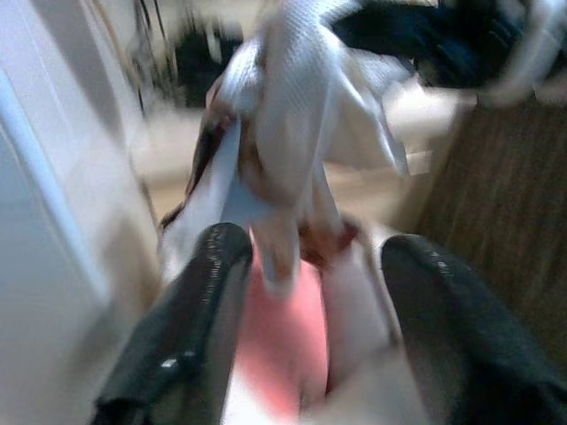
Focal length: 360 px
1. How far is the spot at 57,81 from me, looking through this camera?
about 10.4 inches
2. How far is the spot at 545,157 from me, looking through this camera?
about 16.7 inches
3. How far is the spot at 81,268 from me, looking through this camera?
about 10.3 inches
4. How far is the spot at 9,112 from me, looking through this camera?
about 7.9 inches
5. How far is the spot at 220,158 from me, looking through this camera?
about 9.0 inches
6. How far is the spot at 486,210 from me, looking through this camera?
about 19.5 inches
